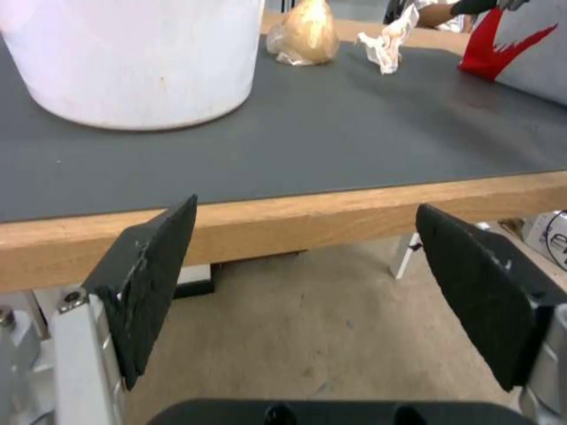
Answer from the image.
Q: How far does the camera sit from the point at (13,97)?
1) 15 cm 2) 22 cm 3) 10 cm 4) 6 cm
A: 2) 22 cm
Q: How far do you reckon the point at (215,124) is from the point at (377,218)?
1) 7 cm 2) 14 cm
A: 2) 14 cm
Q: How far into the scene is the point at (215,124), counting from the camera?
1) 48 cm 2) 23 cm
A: 2) 23 cm
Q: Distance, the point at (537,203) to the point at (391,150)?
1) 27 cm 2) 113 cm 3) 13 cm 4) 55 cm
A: 3) 13 cm
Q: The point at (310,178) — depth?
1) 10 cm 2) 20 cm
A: 2) 20 cm
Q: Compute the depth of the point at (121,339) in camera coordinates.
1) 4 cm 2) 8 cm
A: 2) 8 cm
